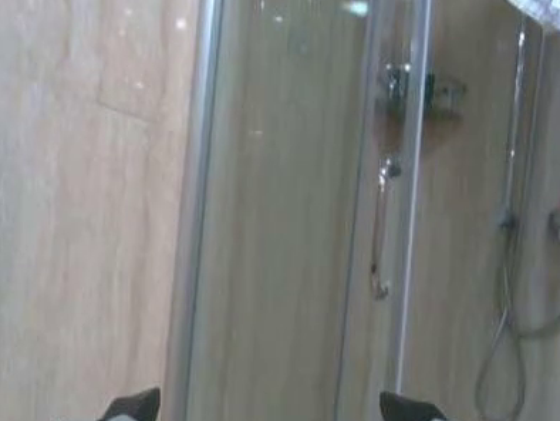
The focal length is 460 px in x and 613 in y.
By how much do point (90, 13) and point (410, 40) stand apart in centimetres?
51.7

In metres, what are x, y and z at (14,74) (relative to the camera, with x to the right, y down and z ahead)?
(-0.407, -0.156, 0.694)

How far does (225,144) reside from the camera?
0.917 m

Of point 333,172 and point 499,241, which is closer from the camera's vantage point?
point 333,172

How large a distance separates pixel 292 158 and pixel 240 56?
21.0cm

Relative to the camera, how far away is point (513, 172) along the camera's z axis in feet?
4.324

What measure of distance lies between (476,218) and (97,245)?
3.436 feet

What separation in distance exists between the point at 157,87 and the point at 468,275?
96.3 centimetres

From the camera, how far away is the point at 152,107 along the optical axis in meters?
0.873

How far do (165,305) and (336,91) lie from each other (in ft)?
1.471

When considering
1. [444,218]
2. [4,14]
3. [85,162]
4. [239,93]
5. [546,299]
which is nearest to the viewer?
[4,14]

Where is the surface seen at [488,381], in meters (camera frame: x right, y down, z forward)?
(0.572, 0.357, 1.305)

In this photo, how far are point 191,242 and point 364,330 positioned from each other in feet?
1.278

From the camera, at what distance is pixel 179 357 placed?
917mm

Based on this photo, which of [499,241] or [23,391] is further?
[499,241]

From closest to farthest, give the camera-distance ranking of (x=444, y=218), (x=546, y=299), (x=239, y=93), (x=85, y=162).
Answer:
(x=85, y=162) < (x=239, y=93) < (x=546, y=299) < (x=444, y=218)

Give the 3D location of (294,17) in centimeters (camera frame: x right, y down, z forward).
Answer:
(2.4, -25.5, 84.9)

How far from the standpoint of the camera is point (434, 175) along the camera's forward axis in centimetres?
145.7

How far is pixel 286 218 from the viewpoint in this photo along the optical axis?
2.663 feet

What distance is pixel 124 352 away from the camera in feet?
2.771

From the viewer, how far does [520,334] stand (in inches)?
49.93

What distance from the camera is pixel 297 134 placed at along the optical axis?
818 mm
